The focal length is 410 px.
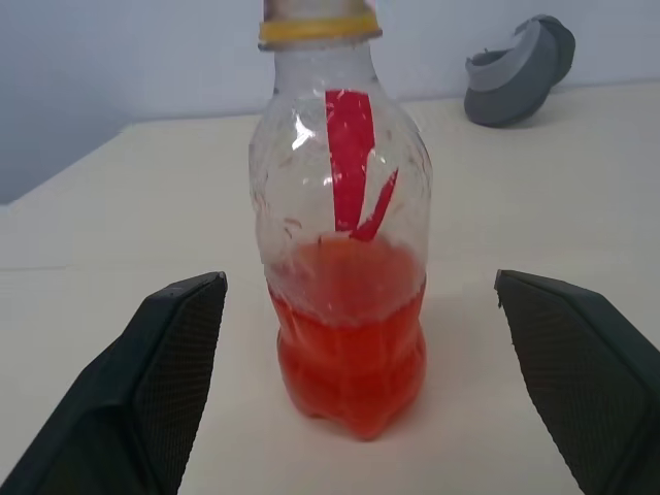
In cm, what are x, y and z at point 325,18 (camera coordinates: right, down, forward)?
(-0.1, -5.7, 9.9)

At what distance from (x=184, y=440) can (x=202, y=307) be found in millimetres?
26

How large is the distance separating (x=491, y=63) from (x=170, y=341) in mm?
467

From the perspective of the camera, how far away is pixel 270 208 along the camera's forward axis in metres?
0.119

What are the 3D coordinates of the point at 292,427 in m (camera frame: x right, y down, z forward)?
(-0.016, 0.075, 0.171)

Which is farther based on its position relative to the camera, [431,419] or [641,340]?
[431,419]

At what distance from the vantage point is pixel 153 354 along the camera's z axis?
6.4 cm

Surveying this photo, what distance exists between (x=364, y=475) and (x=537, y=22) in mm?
461

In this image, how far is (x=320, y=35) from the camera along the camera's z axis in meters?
0.100

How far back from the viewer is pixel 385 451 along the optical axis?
0.160 meters

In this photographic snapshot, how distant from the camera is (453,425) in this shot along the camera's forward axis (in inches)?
6.48

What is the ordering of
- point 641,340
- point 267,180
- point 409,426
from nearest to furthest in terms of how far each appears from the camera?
1. point 641,340
2. point 267,180
3. point 409,426

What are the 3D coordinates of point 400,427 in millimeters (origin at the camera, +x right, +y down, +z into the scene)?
(29, 74, 168)

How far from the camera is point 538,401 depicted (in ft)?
0.275

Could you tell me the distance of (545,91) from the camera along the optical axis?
16.22 inches

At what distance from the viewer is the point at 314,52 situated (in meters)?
0.102

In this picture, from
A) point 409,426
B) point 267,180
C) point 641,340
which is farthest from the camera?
point 409,426

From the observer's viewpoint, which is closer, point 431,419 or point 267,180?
point 267,180

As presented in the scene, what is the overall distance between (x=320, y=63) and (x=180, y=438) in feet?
0.299

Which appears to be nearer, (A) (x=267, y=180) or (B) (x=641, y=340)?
(B) (x=641, y=340)

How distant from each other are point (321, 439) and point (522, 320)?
10.9 centimetres

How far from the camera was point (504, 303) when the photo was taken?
0.326 ft
